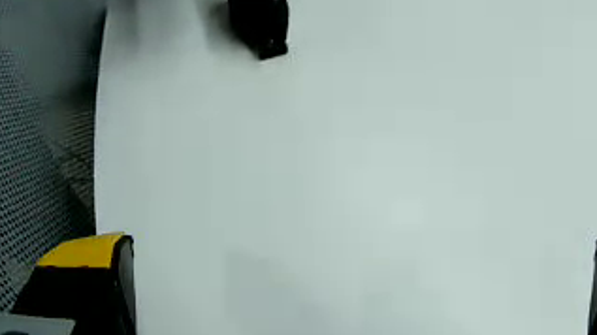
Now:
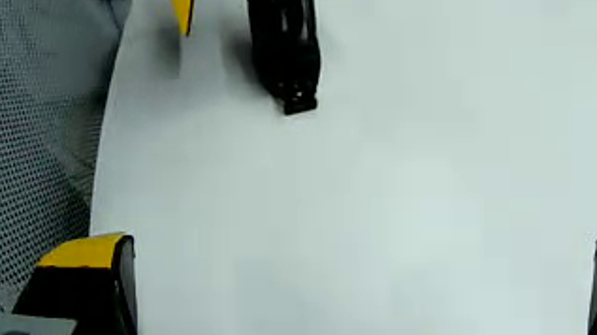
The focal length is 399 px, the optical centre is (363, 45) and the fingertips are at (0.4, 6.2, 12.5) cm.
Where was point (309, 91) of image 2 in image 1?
[281, 39]
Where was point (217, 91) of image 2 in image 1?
[195, 43]
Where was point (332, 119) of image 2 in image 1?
[303, 69]
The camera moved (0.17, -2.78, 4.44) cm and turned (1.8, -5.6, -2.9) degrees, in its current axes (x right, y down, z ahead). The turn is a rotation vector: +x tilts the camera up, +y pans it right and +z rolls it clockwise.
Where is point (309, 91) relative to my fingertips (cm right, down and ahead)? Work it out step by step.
In image 1: (281, 39)
Lens distortion: small
Without the rotation = (281, 39) rotated by (-1.8, 5.6, 2.9) degrees = (321, 48)
Parallax in y = 48 - 91 = -43 px
Pixels from centre = 48 - 45 = 3 px
Depth = (focal length · move down - pixels from centre · move ahead) / parallax = (399 · (-2.78) - 3 · 4.44) / (-43) = (-1109.22 - 13.32) / (-43) = -1122.54 / (-43) = 26.1 cm
Right of the camera = (x - centre x) · depth / focal length = (309 - 363) · 26.1 / 399 = -3.5 cm
Down from the camera = (y - centre y) · depth / focal length = (91 - 45) · 26.1 / 399 = 3.0 cm
From the fingertips = (right, down, depth) - fingertips = (-3.5, 3.0, 26.1) - (0.4, 6.2, 12.5) = (-3.9, -3.2, 13.6) cm
Between the fingers? no
